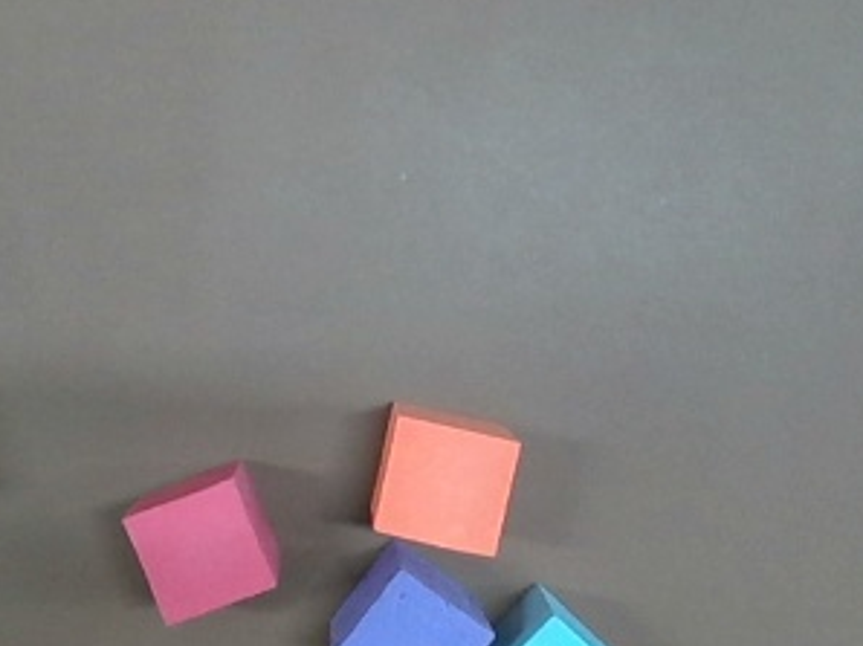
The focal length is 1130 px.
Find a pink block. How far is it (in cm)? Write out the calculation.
Position in the image: (204, 534)
Edges: (181, 484), (228, 603)
Apparent size = √((228 − 181)² + (603 − 484)²) = 128 px
Physical size ≈ 6.3 cm
Distance from the camera = focal length × physical size ÷ apparent size = 1130 × 6.3 ÷ 128 = 55.6 cm
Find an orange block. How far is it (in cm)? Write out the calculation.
Position in the image: (447, 467)
Edges: (431, 545), (458, 415)
Apparent size = √((458 − 431)² + (545 − 415)²) = 133 px
Physical size ≈ 6.6 cm
Distance from the camera = focal length × physical size ÷ apparent size = 1130 × 6.6 ÷ 133 = 56.1 cm
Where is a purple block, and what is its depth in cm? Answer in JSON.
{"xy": [409, 630], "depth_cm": 55.4}
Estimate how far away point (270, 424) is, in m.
0.61
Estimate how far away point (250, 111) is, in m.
0.58
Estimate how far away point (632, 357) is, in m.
0.60
